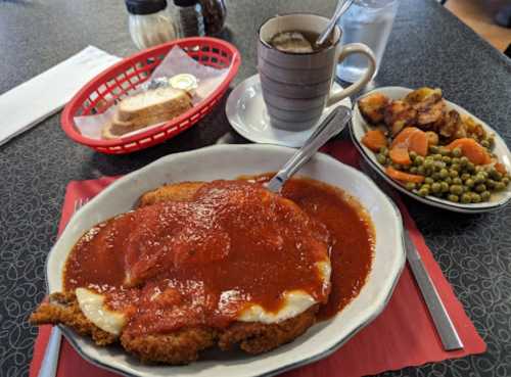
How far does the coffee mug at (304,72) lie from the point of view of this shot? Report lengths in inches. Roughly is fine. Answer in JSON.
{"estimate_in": 17}
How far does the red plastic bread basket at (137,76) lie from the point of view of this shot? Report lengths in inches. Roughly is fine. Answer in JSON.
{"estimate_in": 23}
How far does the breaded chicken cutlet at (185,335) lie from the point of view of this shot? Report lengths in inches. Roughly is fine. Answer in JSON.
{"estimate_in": 13}
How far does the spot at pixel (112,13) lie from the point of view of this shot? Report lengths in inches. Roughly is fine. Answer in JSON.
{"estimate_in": 29}
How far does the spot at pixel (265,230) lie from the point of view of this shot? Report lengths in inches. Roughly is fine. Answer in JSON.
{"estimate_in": 15}
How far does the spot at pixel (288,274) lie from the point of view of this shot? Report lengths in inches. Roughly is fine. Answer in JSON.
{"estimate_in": 14}
